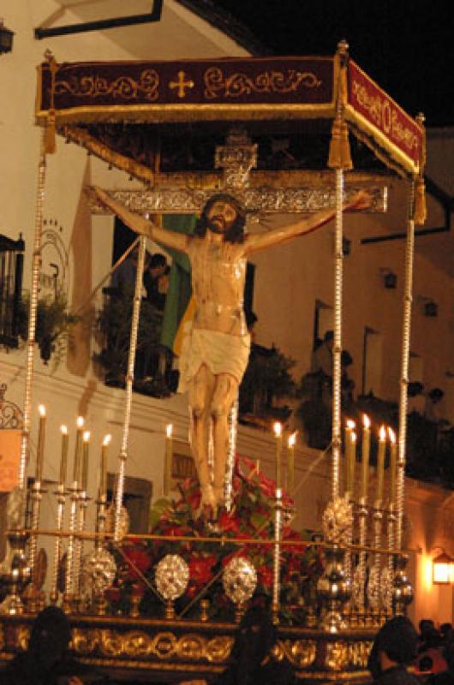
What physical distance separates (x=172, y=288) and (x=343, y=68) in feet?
17.2

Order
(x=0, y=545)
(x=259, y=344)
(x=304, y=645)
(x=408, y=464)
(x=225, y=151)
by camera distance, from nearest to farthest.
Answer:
1. (x=304, y=645)
2. (x=225, y=151)
3. (x=0, y=545)
4. (x=259, y=344)
5. (x=408, y=464)

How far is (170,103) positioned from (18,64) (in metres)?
5.37

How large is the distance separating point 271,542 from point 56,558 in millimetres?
1692

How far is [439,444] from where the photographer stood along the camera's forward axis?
28.5m

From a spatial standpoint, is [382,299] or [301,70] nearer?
[301,70]

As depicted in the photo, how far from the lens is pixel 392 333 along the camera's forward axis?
28.2 m

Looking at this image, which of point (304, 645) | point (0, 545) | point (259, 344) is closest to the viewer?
point (304, 645)

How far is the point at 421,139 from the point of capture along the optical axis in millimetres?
12977

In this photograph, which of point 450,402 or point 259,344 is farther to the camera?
point 450,402

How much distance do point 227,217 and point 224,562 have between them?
227 cm

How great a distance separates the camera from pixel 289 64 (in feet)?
38.1

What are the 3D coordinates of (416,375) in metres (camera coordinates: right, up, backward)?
(3.00, -0.52, -29.91)

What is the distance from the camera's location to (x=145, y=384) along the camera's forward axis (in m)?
18.7

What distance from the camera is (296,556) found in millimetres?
11812

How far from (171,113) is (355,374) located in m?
14.9

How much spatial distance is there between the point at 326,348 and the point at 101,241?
22.0 feet

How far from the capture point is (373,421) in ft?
81.8

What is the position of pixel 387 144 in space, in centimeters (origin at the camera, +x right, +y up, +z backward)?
(104, 129, -1228)

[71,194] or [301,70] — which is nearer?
[301,70]

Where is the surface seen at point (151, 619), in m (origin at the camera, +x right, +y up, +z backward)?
(-0.44, -1.62, -11.04)

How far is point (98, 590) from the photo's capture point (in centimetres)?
1145

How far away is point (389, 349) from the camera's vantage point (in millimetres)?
28109
